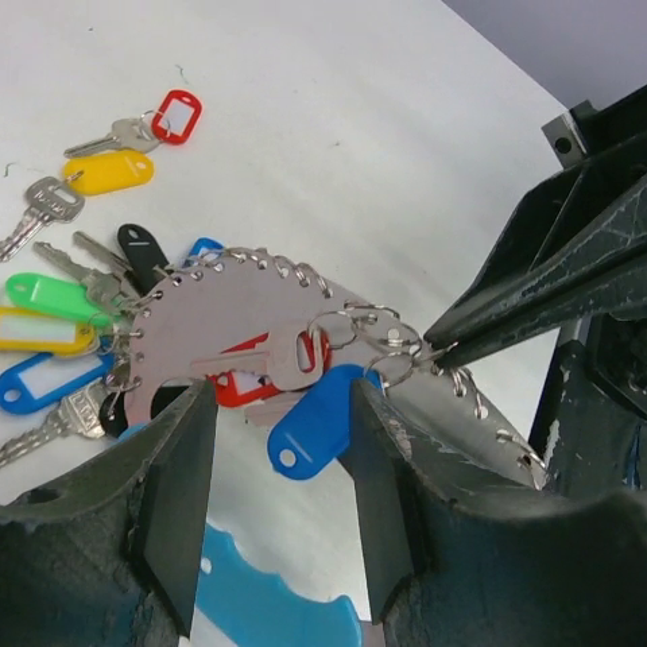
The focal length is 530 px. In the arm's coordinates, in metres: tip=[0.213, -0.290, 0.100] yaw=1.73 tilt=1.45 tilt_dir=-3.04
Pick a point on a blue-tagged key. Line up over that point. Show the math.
Blue-tagged key: at (312, 434)
Going straight down, the gripper lands at: (200, 474)
Gap right in the picture ≈ 0.021 m
Gap up in the picture ≈ -0.001 m
Picture right, in the arm's axes = (cos(yaw), sin(yaw)) = (cos(1.73), sin(1.73)) = (-0.159, 0.987)
Picture up, in the arm's axes = (-sin(yaw), cos(yaw)) = (-0.987, -0.159)
Move = gap right · picture right + gap up · picture up = 0.021 · (-0.159, 0.987) + (-0.001) · (-0.987, -0.159) = (-0.002, 0.021) m
New position = tip + move = (0.213, -0.290) + (-0.002, 0.021) = (0.211, -0.269) m
Length of the move = √((-0.002)² + 0.021²) = 0.021 m
Lined up already (within 0.02 m)? 0.021 ≥ 0.02, so no
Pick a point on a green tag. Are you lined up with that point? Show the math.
Green tag: at (39, 293)
Going straight down, the gripper lands at: (200, 474)
Gap right in the picture ≈ -0.077 m
Gap up in the picture ≈ 0.067 m
Picture right, in the arm's axes = (cos(yaw), sin(yaw)) = (cos(1.73), sin(1.73)) = (-0.159, 0.987)
Picture up, in the arm's axes = (-sin(yaw), cos(yaw)) = (-0.987, -0.159)
Move = gap right · picture right + gap up · picture up = -0.077 · (-0.159, 0.987) + 0.067 · (-0.987, -0.159) = (-0.054, -0.087) m
New position = tip + move = (0.213, -0.290) + (-0.054, -0.087) = (0.159, -0.377) m
Length of the move = √((-0.054)² + (-0.087)²) = 0.102 m
Lined up (within 0.02 m)? 0.102 ≥ 0.02, so no
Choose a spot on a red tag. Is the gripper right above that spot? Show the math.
Red tag: at (174, 121)
Going straight down, the gripper lands at: (200, 474)
Gap right in the picture ≈ -0.034 m
Gap up in the picture ≈ 0.200 m
Picture right, in the arm's axes = (cos(yaw), sin(yaw)) = (cos(1.73), sin(1.73)) = (-0.159, 0.987)
Picture up, in the arm's axes = (-sin(yaw), cos(yaw)) = (-0.987, -0.159)
Move = gap right · picture right + gap up · picture up = -0.034 · (-0.159, 0.987) + 0.200 · (-0.987, -0.159) = (-0.192, -0.065) m
New position = tip + move = (0.213, -0.290) + (-0.192, -0.065) = (0.021, -0.355) m
Length of the move = √((-0.192)² + (-0.065)²) = 0.203 m
Lined up (within 0.02 m)? 0.203 ≥ 0.02, so no
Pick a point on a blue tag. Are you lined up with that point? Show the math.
Blue tag: at (35, 383)
Going straight down, the gripper lands at: (200, 474)
Gap right in the picture ≈ -0.070 m
Gap up in the picture ≈ 0.029 m
Picture right, in the arm's axes = (cos(yaw), sin(yaw)) = (cos(1.73), sin(1.73)) = (-0.159, 0.987)
Picture up, in the arm's axes = (-sin(yaw), cos(yaw)) = (-0.987, -0.159)
Move = gap right · picture right + gap up · picture up = -0.070 · (-0.159, 0.987) + 0.029 · (-0.987, -0.159) = (-0.017, -0.074) m
New position = tip + move = (0.213, -0.290) + (-0.017, -0.074) = (0.196, -0.364) m
Length of the move = √((-0.017)² + (-0.074)²) = 0.076 m
Lined up (within 0.02 m)? 0.076 ≥ 0.02, so no
